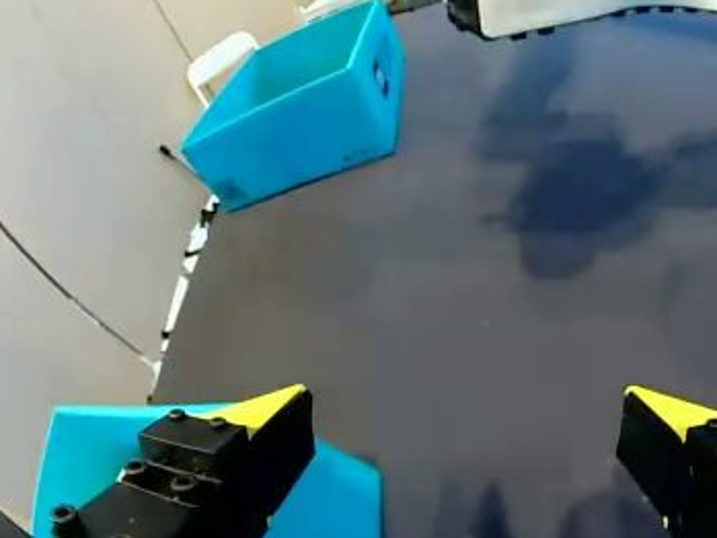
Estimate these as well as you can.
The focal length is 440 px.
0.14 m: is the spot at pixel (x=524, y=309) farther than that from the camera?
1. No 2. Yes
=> 2.
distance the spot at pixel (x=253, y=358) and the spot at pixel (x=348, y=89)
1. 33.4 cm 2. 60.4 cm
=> 1.
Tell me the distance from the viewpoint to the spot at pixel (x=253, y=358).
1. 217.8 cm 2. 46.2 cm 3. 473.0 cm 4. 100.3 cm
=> 2.
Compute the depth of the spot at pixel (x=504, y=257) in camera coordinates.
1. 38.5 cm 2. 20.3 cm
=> 1.
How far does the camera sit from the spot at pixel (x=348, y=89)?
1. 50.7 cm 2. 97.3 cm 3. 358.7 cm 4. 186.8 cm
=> 1.
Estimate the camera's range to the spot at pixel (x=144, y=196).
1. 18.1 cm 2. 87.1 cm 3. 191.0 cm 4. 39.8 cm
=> 3.
